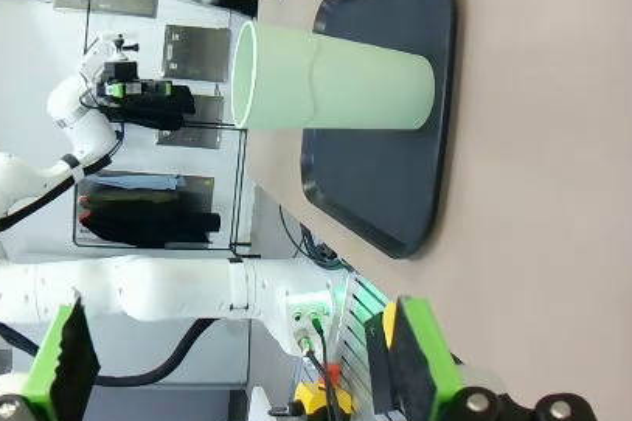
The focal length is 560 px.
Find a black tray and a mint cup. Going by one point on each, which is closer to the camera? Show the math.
Black tray: at (373, 179), depth ~ 55.9 cm
Mint cup: at (294, 78), depth ~ 41.5 cm
Compare the depths: 41.5 < 55.9
Closer to the camera: mint cup
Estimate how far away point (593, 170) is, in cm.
26.9
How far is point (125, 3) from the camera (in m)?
4.22
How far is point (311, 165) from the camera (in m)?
0.74
